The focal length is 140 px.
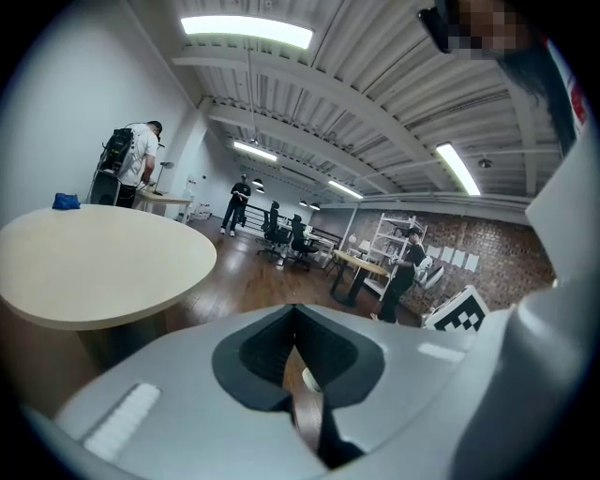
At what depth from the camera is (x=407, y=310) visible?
2427 mm

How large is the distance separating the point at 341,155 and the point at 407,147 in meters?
1.494

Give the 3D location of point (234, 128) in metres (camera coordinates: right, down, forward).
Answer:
(-1.676, -3.013, 3.060)

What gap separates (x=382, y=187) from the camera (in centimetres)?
312.7

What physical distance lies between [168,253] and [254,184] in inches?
194.23

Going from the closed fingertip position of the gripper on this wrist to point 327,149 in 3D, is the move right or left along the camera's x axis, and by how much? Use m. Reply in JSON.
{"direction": "right", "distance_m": 0.656}

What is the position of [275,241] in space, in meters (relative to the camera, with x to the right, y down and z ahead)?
(-0.448, 0.036, 2.901)

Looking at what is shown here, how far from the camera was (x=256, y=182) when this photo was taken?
4.574 meters

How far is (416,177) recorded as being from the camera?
2461 millimetres

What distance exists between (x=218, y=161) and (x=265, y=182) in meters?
1.767

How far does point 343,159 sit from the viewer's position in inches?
109.74

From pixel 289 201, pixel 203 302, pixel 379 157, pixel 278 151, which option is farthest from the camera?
pixel 289 201

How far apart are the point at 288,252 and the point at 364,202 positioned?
329.8 centimetres

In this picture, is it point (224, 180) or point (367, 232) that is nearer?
point (367, 232)

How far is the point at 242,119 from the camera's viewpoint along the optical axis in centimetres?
223.3

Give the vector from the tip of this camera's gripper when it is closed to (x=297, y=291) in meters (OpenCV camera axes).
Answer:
(0.006, 0.712, 1.911)

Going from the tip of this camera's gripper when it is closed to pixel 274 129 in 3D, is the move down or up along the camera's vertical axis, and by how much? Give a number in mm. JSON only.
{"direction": "up", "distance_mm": 2290}

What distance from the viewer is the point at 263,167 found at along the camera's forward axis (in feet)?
15.152

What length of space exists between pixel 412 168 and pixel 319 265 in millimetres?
3232

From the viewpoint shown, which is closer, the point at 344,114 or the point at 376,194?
the point at 344,114

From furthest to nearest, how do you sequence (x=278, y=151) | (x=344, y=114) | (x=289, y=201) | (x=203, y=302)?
(x=289, y=201), (x=278, y=151), (x=344, y=114), (x=203, y=302)

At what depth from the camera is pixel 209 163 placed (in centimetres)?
352.1

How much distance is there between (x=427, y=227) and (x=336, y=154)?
2606mm

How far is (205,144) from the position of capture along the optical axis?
291.1 centimetres

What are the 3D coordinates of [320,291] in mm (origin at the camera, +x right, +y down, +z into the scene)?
(393, 864, 2264)

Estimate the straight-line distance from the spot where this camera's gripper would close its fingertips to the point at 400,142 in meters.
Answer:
2.435

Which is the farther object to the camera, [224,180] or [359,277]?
[224,180]
